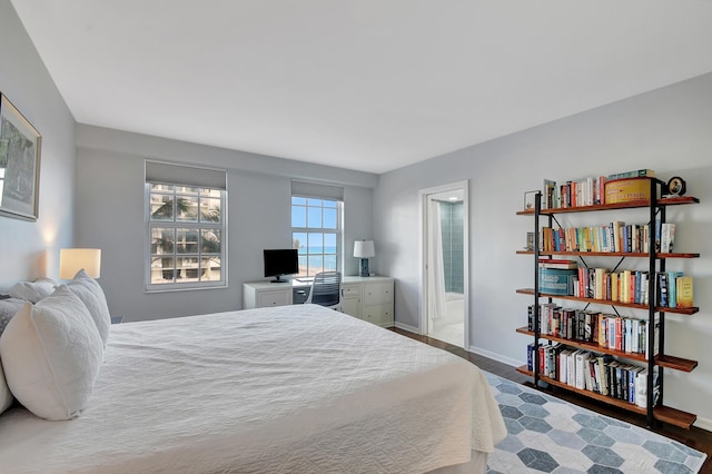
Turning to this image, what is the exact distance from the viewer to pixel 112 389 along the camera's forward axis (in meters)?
1.32

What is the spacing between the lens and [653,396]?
7.50 ft

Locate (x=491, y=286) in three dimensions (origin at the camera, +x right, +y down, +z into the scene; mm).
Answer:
(1513, 554, 3631)

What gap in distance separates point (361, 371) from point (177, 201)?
3.44 meters

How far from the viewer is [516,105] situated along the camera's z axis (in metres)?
2.73

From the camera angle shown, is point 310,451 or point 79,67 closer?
point 310,451

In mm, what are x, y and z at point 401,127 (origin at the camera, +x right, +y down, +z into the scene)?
(453, -1101, 3260)

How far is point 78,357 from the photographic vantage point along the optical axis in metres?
1.17

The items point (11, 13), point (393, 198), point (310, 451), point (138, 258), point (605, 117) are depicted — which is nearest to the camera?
point (310, 451)

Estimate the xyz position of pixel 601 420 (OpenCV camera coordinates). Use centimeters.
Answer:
(177, 132, 234)

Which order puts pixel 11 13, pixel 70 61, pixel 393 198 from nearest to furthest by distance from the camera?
pixel 11 13
pixel 70 61
pixel 393 198

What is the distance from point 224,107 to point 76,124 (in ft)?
5.57

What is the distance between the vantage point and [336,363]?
164 centimetres

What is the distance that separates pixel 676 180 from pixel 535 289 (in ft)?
4.11

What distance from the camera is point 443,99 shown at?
2633 millimetres

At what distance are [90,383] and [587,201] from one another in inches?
132

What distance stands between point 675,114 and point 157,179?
16.0ft

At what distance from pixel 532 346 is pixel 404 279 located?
6.95 ft

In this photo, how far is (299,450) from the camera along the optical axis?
1107 millimetres

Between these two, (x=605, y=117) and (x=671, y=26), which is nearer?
(x=671, y=26)

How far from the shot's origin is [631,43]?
1.91m

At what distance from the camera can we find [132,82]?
240cm

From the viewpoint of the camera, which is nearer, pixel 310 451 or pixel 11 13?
pixel 310 451
